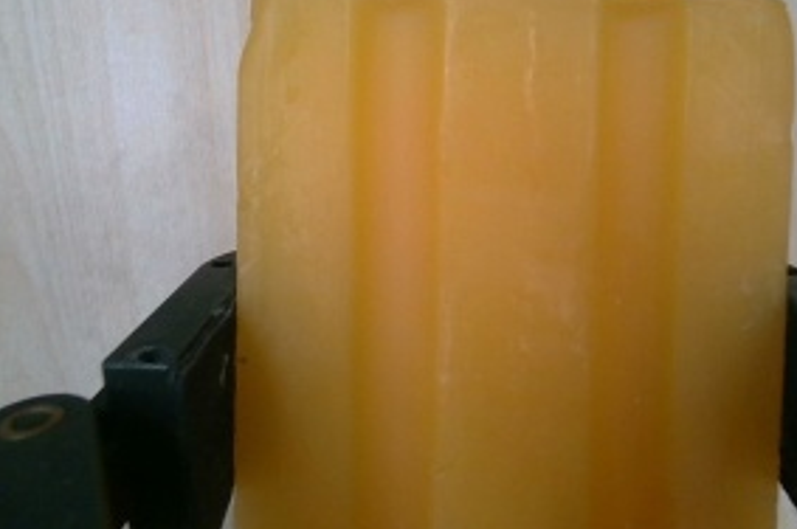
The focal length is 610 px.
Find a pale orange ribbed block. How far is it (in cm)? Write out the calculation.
Pixel: (513, 279)
Edge pixels: (237, 275), (784, 275)
Apparent span = 784 - 237 = 547 px
Physical span ~ 6.7 cm
Depth = focal length * physical span / apparent span = 610 * 6.7 / 547 = 7.5 cm
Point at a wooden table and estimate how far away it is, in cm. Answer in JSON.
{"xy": [35, 111], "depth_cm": 18.8}
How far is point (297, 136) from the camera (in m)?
0.07
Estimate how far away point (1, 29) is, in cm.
18.8
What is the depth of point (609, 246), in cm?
7.3
